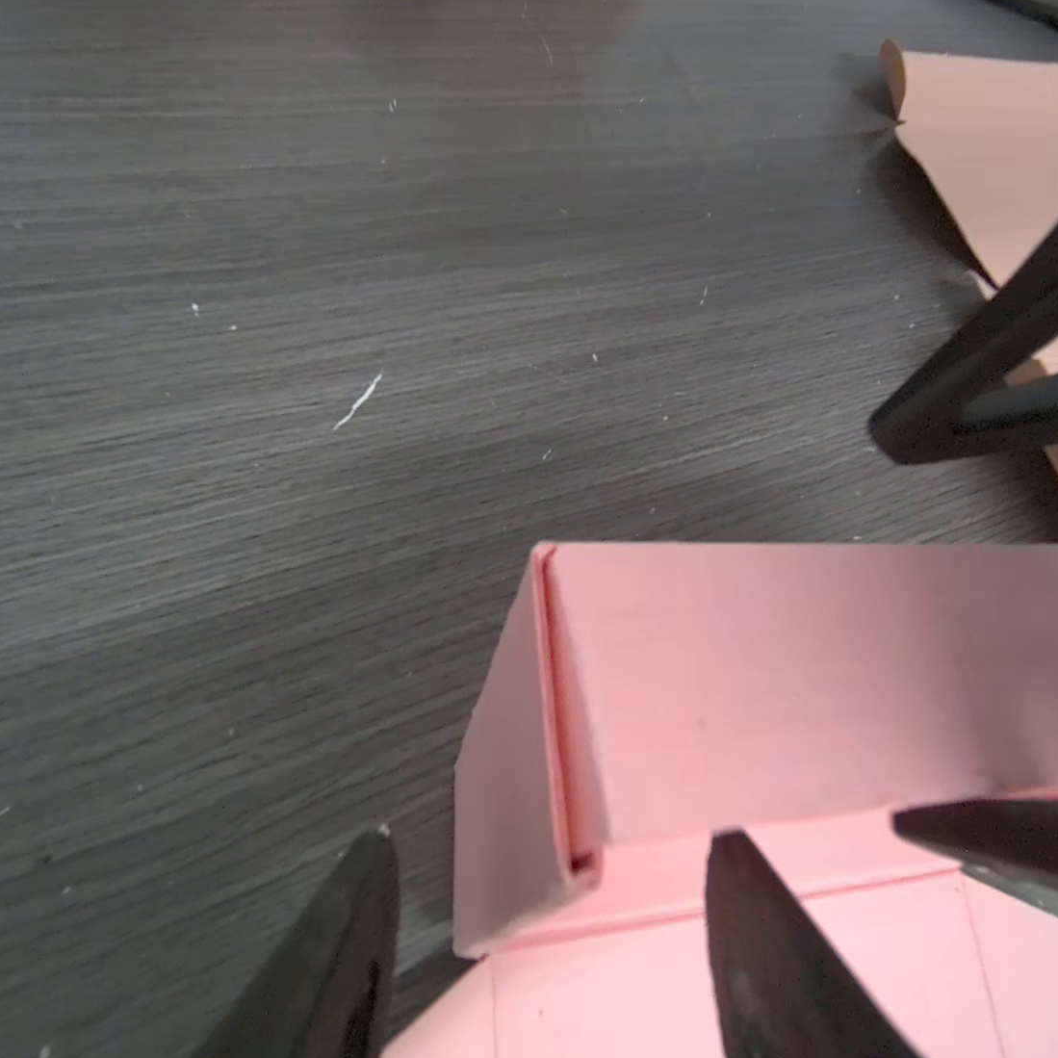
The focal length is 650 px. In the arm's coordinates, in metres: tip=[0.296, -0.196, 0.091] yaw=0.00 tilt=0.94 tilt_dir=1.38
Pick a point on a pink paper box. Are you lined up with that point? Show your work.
Pink paper box: at (788, 691)
Going straight down, the gripper lands at: (540, 876)
Gap right in the picture: about 0.029 m
Gap up in the picture: about 0.021 m
Picture right, in the arm's axes = (cos(yaw), sin(yaw)) = (cos(0.00), sin(0.00)) = (1.000, 0.000)
Picture up, in the arm's axes = (-sin(yaw), cos(yaw)) = (0.000, 1.000)
Move = gap right * picture right + gap up * picture up = 0.029 * (1.000, 0.000) + 0.021 * (0.000, 1.000) = (0.029, 0.021) m
New position = tip + move = (0.296, -0.196) + (0.029, 0.021) = (0.325, -0.175) m
Distance to move = sqrt(0.029^2 + 0.021^2) = 0.036 m
Lined up (within 0.02 m)? 0.036 >= 0.02, so no
